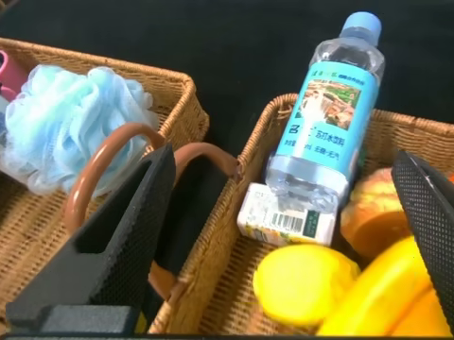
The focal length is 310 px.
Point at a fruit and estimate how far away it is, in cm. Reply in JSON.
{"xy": [305, 274], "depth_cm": 21.7}
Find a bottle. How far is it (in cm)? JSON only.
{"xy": [314, 160], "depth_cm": 22.6}
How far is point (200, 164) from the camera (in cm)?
35.4
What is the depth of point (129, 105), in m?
0.304
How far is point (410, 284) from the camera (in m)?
0.179
